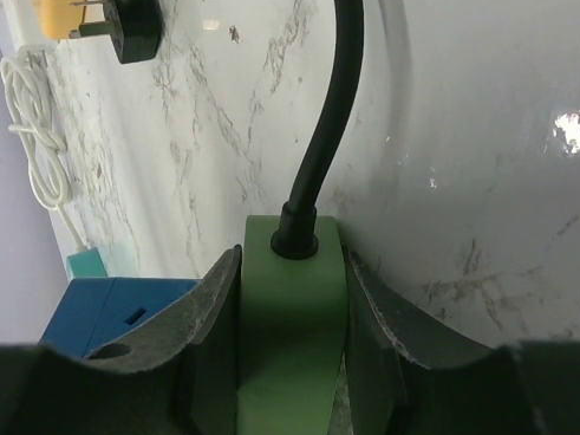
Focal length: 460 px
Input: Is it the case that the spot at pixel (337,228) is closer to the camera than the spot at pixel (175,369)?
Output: No
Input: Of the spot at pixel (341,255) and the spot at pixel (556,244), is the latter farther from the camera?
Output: No
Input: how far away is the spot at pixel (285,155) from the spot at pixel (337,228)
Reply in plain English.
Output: ~0.038 meters
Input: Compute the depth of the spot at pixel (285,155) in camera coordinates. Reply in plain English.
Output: Estimated at 0.167 meters.
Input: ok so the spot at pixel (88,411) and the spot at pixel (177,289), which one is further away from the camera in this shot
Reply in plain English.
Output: The spot at pixel (177,289).
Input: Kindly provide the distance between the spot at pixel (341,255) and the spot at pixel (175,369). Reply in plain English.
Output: About 0.074 meters.
